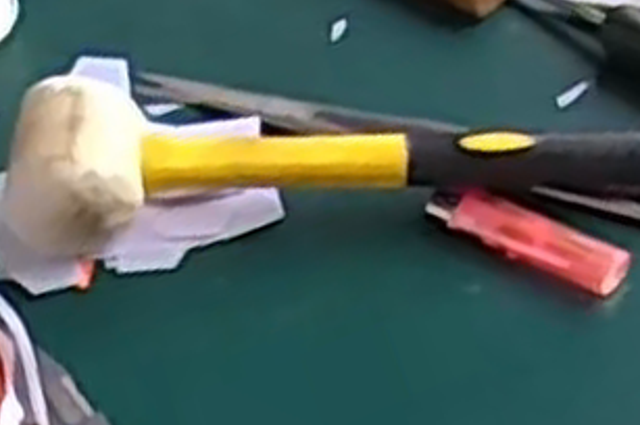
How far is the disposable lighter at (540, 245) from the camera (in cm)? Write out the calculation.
Edges: (430, 198), (624, 280)
Real size ≈ 7.7 cm
Size in the image = √((624 - 430)² + (280 - 198)²) = 211 px
Focal length ≈ 1560 px
Depth = focal length · real size / size in the image = 1560 · 7.7 / 211 = 56.9 cm
